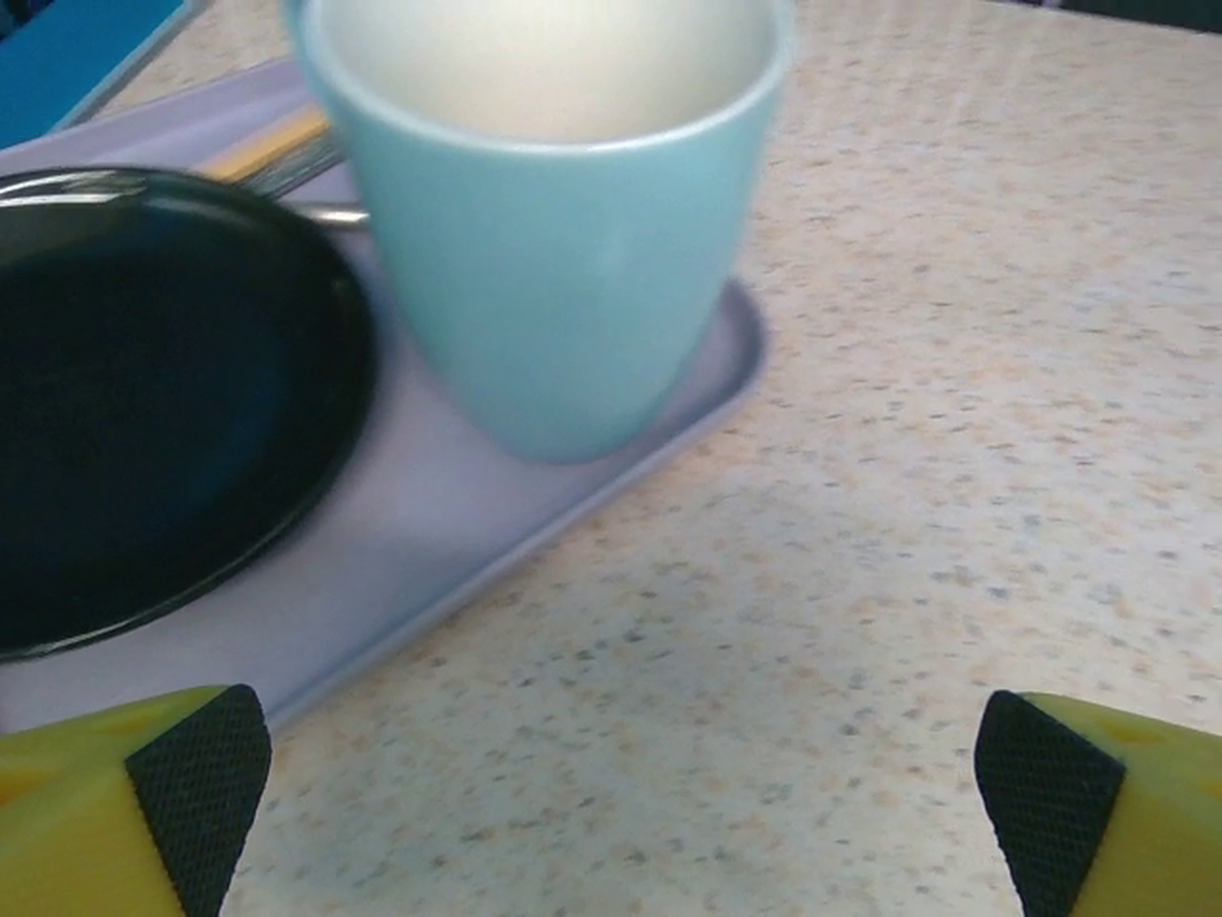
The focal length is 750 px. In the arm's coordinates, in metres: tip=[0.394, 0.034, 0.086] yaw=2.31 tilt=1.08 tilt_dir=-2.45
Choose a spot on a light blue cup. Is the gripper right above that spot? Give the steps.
Light blue cup: pixel (554, 153)
Where the gripper would land: (595, 825)
Error right in the image ≈ -0.013 m
Error up in the image ≈ 0.074 m
Image right, in the arm's axes = (cos(yaw), sin(yaw)) = (cos(2.31), sin(2.31)) = (-0.674, 0.739)
Image up, in the arm's axes = (-sin(yaw), cos(yaw)) = (-0.739, -0.674)
Move = error right * image right + error up * image up = -0.013 * (-0.674, 0.739) + 0.074 * (-0.739, -0.674) = (-0.046, -0.059) m
Goal = tip + move = (0.394, 0.034) + (-0.046, -0.059) = (0.348, -0.025) m
Distance to move = sqrt((-0.046)^2 + (-0.059)^2) = 0.075 m
Lined up (within 0.02 m)? 0.075 >= 0.02, so no
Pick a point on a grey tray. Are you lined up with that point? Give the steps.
Grey tray: pixel (430, 514)
Where the gripper would land: (595, 825)
Error right in the image ≈ -0.044 m
Error up in the image ≈ 0.071 m
Image right, in the arm's axes = (cos(yaw), sin(yaw)) = (cos(2.31), sin(2.31)) = (-0.674, 0.739)
Image up, in the arm's axes = (-sin(yaw), cos(yaw)) = (-0.739, -0.674)
Move = error right * image right + error up * image up = -0.044 * (-0.674, 0.739) + 0.071 * (-0.739, -0.674) = (-0.023, -0.080) m
Goal = tip + move = (0.394, 0.034) + (-0.023, -0.080) = (0.371, -0.046) m
Distance to move = sqrt((-0.023)^2 + (-0.080)^2) = 0.083 m
Lined up (within 0.02 m)? 0.083 >= 0.02, so no
